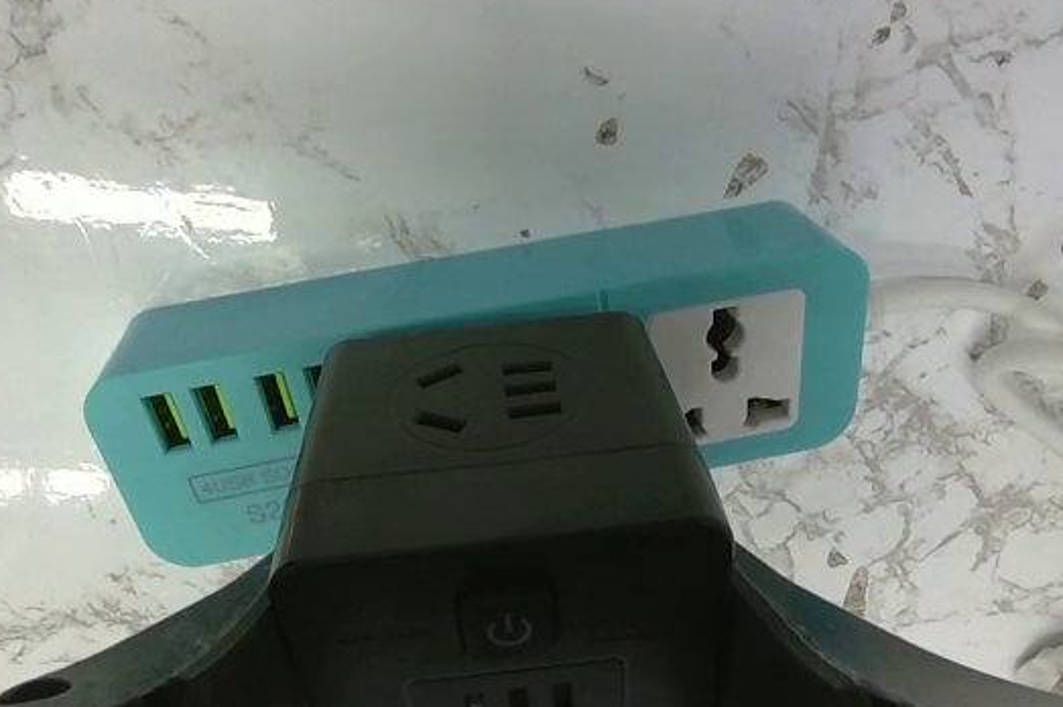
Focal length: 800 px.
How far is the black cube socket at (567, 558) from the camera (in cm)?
10.2
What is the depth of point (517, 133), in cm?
16.5
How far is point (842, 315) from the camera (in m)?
0.164
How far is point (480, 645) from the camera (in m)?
0.105
